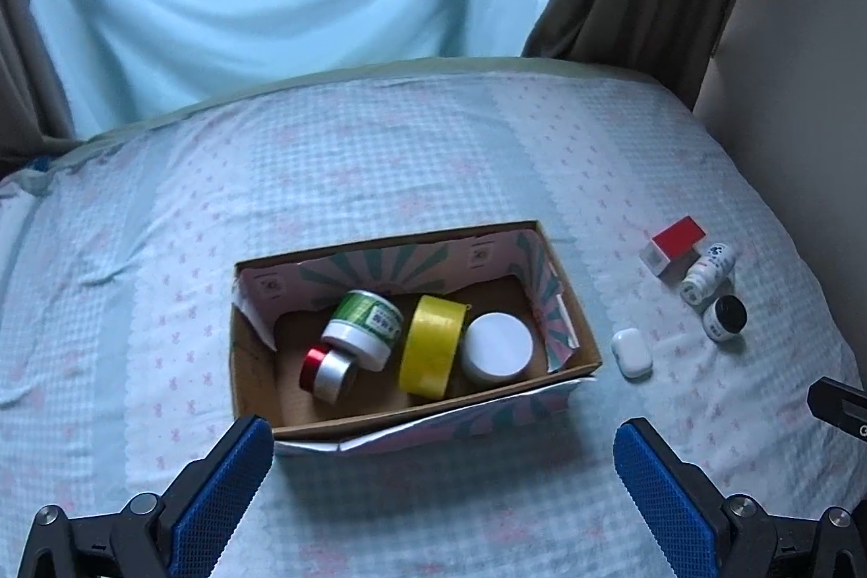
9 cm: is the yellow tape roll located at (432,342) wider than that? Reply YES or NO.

NO

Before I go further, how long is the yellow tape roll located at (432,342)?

about 8.7 cm

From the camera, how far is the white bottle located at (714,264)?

about 46.0 cm

